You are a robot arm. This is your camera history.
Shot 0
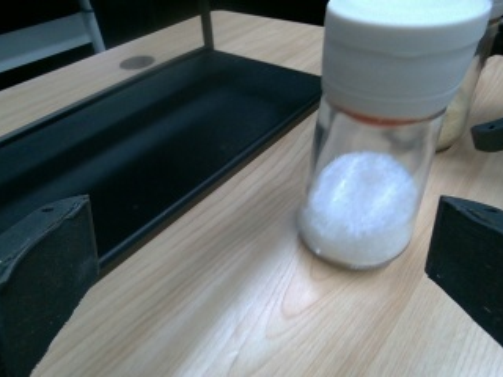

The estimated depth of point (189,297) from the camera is 17 centimetres.
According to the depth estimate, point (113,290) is 18 centimetres from the camera.
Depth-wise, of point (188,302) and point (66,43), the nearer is point (188,302).
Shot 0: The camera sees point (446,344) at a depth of 16 centimetres.
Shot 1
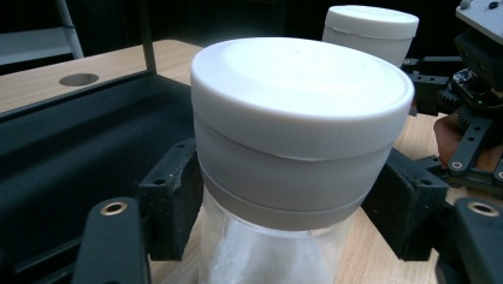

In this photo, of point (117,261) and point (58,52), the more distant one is point (58,52).
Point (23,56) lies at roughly 114 centimetres from the camera.
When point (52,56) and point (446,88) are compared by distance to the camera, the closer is point (446,88).
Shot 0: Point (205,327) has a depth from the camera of 16 centimetres.
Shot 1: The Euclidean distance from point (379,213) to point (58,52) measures 152 centimetres.
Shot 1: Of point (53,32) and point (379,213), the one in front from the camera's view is point (379,213).
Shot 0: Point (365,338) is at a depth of 16 centimetres.
